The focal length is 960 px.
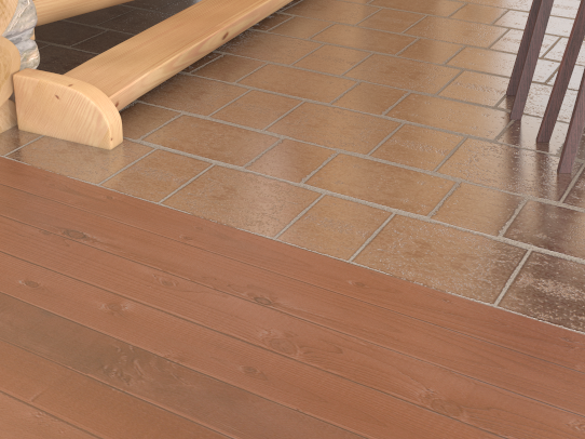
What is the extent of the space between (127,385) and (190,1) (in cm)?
385

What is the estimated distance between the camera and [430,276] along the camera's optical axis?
332cm

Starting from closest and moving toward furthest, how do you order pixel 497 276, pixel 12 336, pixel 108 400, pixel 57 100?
1. pixel 108 400
2. pixel 12 336
3. pixel 497 276
4. pixel 57 100

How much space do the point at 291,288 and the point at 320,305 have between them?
0.13 m

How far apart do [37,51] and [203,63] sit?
1.02 metres

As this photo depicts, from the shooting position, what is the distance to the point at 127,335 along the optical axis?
297 cm

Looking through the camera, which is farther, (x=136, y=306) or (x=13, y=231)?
(x=13, y=231)

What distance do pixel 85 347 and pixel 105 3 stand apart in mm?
2510

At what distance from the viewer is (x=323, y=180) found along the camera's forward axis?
3933 millimetres

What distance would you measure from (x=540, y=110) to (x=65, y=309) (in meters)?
2.59

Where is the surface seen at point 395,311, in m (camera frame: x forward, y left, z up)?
(3.13, -0.33, -0.29)

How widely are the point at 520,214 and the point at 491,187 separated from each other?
0.76ft

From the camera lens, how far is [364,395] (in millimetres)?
2771

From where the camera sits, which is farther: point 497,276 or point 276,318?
point 497,276

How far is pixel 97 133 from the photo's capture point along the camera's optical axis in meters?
4.12

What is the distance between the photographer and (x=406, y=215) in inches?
145

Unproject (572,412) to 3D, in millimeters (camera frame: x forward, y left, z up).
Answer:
(2741, -767, -526)

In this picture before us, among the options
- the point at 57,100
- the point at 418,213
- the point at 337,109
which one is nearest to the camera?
the point at 418,213

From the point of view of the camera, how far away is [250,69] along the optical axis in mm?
5038

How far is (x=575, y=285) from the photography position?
330 cm

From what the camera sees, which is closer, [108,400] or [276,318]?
[108,400]

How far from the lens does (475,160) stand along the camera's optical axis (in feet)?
13.5

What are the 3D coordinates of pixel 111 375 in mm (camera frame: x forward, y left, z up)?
(2804, 527, -453)
